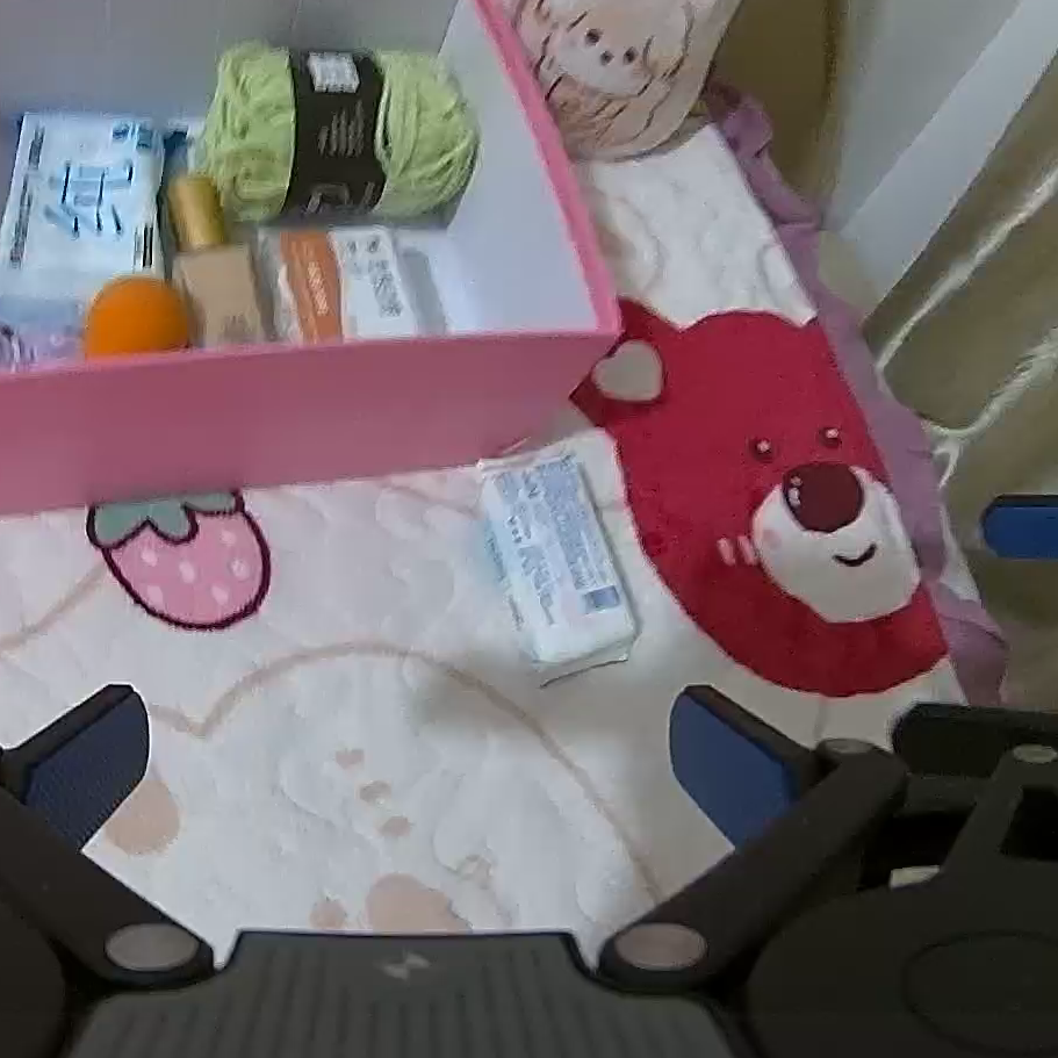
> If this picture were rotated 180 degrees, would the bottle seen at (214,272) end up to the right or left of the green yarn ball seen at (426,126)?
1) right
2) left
1)
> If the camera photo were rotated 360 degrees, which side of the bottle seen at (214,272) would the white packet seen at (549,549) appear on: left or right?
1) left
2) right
2)
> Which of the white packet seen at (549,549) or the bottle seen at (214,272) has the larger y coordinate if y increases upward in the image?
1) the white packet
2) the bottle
2)
